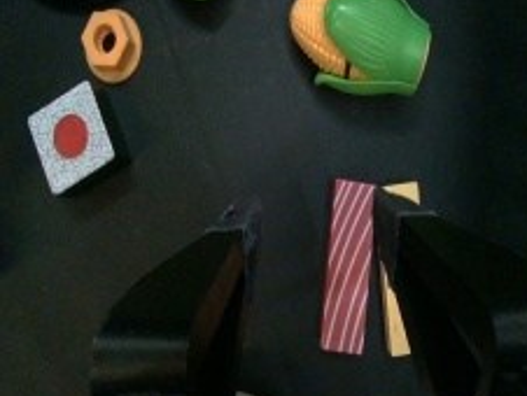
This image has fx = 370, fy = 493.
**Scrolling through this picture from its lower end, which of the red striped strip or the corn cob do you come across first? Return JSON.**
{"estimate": "the red striped strip"}

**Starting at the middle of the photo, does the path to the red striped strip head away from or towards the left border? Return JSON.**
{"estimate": "away from"}

